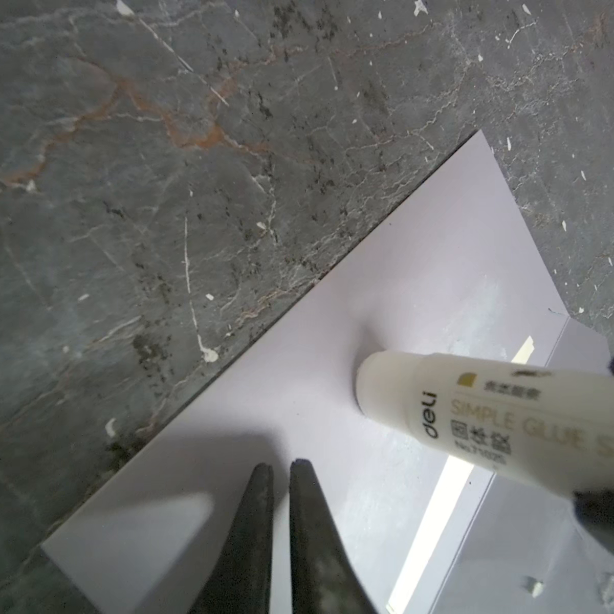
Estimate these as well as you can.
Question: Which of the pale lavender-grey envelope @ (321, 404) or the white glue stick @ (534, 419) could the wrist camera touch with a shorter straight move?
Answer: the white glue stick

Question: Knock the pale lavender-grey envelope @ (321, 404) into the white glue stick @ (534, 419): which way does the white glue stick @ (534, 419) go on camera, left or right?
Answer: right

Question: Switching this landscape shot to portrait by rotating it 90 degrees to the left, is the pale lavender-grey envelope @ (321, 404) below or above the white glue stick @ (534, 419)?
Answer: below

